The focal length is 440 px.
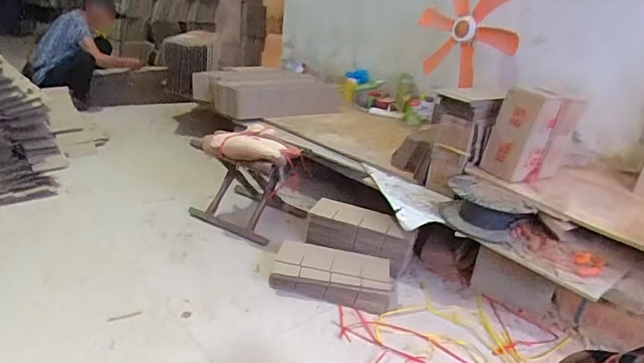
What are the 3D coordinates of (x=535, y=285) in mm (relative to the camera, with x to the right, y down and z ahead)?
(646, 316, 1333)

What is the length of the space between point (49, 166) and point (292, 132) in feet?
3.228

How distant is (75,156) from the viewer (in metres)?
1.867

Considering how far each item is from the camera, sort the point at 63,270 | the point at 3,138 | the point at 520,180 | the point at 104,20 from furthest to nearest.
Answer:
the point at 104,20 > the point at 3,138 > the point at 520,180 > the point at 63,270

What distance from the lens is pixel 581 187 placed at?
1.401 metres

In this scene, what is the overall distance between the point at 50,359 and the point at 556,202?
1.358 meters

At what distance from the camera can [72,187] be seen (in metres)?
1.703

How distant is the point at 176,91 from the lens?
2.183 meters

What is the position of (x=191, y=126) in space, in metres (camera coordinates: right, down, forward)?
(-0.704, -0.298, 2.372)

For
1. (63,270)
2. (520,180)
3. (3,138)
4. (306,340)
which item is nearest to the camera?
(306,340)

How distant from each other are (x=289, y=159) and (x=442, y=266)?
2.035 feet

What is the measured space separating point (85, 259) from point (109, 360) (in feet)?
1.349

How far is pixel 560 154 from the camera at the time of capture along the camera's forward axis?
5.199 ft

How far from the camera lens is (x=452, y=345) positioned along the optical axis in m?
1.148

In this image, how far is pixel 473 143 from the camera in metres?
1.354

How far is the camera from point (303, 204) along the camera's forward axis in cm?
179.5

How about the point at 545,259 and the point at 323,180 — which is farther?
the point at 323,180

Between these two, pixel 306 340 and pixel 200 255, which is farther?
pixel 200 255

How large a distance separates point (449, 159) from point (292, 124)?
76.3 cm

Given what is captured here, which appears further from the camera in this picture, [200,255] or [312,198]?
[312,198]

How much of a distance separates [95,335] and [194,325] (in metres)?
0.224

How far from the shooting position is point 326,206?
1.455 metres

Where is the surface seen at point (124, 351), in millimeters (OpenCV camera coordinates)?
(-450, 387, 1000)
